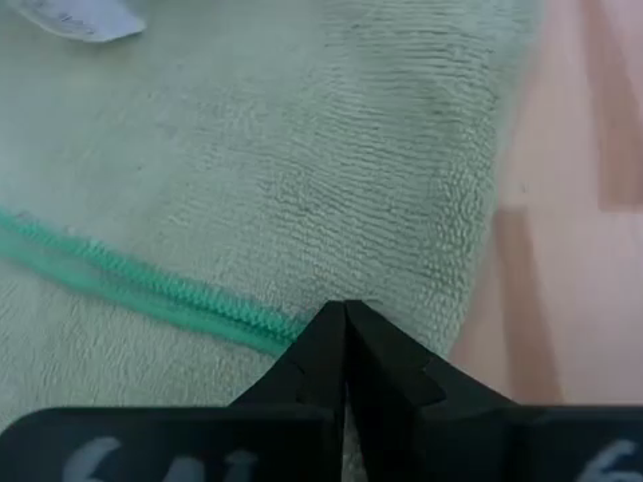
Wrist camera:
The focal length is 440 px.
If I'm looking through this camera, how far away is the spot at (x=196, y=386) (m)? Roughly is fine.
0.11

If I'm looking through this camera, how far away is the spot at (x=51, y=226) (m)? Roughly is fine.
0.13

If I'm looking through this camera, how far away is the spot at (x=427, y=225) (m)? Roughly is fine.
0.12

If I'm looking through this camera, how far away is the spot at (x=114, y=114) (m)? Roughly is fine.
0.14

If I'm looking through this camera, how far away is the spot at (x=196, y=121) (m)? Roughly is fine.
0.13

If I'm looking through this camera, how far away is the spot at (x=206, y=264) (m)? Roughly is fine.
0.12

